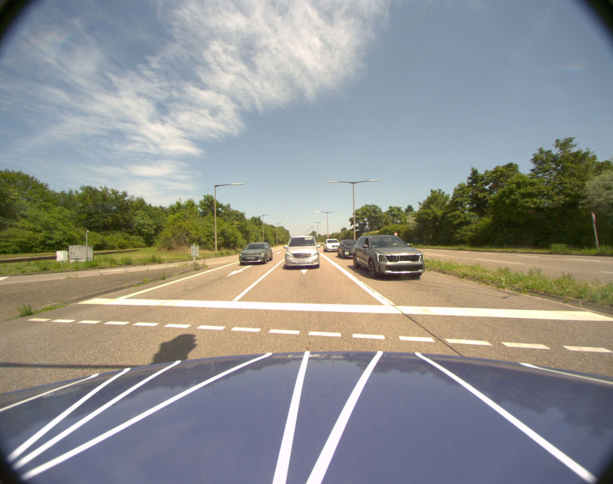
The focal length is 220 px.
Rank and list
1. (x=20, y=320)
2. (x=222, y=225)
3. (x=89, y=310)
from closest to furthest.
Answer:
(x=20, y=320) → (x=89, y=310) → (x=222, y=225)

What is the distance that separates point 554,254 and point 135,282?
2669cm

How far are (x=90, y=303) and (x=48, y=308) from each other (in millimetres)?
828

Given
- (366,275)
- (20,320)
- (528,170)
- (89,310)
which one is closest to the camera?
(20,320)

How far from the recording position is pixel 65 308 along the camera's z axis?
5.85 m

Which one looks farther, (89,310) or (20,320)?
(89,310)

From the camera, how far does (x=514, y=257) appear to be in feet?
48.8

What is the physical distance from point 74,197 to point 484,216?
81.6 metres

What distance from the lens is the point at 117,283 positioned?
898 cm

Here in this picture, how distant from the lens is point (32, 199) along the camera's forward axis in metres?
39.1

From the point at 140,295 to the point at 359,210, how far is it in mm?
69657

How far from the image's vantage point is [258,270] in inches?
494

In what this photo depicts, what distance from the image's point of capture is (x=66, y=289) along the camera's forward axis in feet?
26.3

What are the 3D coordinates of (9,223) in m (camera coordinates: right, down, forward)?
(-40.62, -2.81, 29.30)

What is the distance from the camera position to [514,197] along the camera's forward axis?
20272 mm

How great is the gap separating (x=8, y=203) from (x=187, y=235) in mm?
26741

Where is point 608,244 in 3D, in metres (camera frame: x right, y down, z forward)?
(23.38, 0.00, 16.72)

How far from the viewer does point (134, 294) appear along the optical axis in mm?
7471

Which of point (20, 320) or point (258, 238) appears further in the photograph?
point (258, 238)

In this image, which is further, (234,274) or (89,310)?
(234,274)

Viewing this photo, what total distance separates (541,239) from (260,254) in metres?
25.9

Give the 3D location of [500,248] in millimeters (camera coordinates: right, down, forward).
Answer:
(19258, 437, 21539)

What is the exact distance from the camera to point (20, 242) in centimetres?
2814
